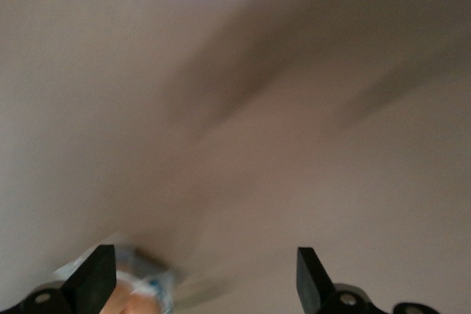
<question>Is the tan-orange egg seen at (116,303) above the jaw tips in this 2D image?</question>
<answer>No.</answer>
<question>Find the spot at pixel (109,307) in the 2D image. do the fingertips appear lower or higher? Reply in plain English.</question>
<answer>The fingertips are higher in the 2D image.</answer>
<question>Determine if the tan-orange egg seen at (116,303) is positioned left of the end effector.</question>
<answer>Yes</answer>
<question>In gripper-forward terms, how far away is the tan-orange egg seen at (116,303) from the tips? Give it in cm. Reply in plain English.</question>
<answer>The approach depth from the fingertips to the tan-orange egg seen at (116,303) is about 16.8 cm.</answer>
